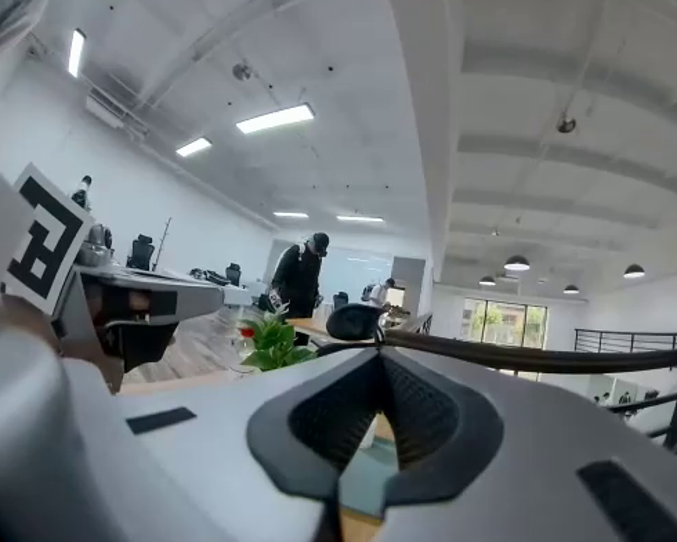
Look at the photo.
**Question:** What's the camera's distance to the spot at (405, 264) (feet)? A rough figure will do. Tell me briefly.
**Answer:** 18 ft, roughly.

**Question:** What's the camera's distance to the spot at (388, 180) (feet)? A rough figure will do. Tell me briefly.
**Answer:** 14 ft, roughly.

**Question:** What's the camera's distance to the spot at (207, 162) (feet)? A rough figure will do. Tell me briefly.
**Answer:** 18 ft, roughly.

**Question:** What's the camera's distance to the spot at (550, 169) (feet)? A rough figure will do. Tell me briefly.
**Answer:** 7 ft, roughly.

**Question:** What's the camera's distance to the spot at (248, 127) (feet)? A rough figure will do. Tell me briefly.
**Answer:** 8 ft, roughly.

**Question:** What's the camera's distance to the spot at (271, 329) (feet)? A rough figure will do. Tell me briefly.
**Answer:** 2 ft, roughly.

